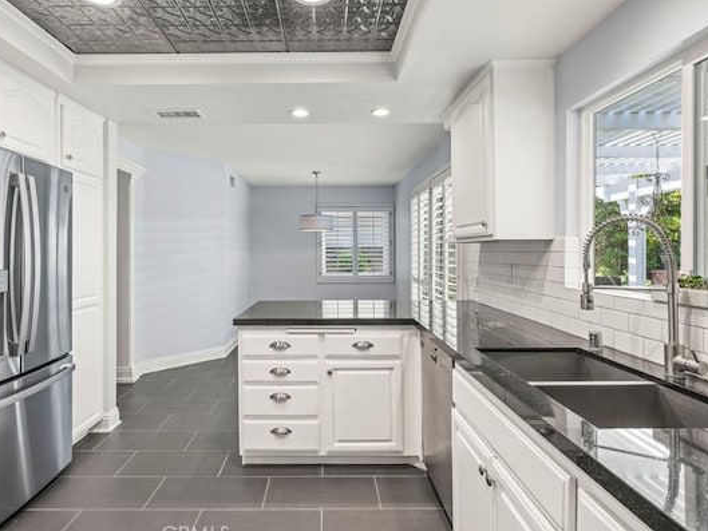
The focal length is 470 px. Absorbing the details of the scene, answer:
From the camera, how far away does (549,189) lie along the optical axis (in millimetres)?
2500

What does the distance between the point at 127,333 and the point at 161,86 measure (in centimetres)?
309

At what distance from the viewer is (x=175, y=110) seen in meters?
3.04

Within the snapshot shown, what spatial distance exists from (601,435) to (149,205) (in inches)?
201

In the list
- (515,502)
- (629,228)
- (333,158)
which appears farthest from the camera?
(333,158)

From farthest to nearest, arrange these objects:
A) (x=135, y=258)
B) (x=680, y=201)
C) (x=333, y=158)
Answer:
(x=333, y=158) > (x=135, y=258) > (x=680, y=201)

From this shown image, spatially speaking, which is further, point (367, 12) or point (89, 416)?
point (89, 416)

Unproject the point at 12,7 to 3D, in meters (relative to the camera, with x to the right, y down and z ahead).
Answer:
(-1.60, -1.21, 2.08)

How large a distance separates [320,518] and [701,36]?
8.29 ft

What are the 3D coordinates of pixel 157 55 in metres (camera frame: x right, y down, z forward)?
(-1.12, -1.19, 2.58)

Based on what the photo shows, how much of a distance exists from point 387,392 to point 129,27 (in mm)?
2471

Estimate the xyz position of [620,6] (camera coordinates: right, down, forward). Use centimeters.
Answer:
(106, -104, 192)

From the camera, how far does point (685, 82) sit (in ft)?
5.54

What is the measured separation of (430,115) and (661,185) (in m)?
1.74

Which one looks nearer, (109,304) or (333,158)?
(109,304)

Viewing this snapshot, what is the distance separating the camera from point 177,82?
2.60 meters

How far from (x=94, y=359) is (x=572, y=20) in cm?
347

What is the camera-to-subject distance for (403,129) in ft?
14.7

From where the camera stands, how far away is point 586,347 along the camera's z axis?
1.97 metres

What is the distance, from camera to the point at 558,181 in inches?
96.9

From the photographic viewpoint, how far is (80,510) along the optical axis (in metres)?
2.36

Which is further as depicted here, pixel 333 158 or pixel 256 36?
pixel 333 158

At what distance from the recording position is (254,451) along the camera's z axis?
9.39 feet
